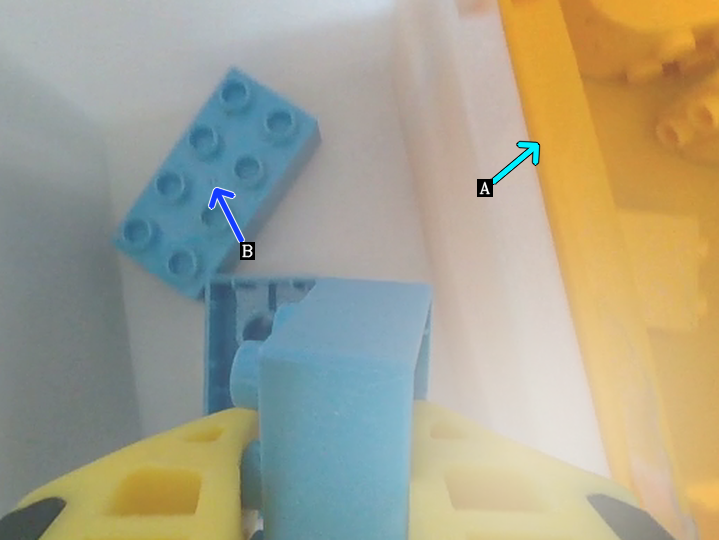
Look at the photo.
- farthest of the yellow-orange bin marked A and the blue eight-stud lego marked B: The blue eight-stud lego.
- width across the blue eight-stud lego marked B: 3.3 cm.
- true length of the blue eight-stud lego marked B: 6.3 cm.
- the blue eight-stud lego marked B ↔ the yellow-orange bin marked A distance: 9.3 cm.
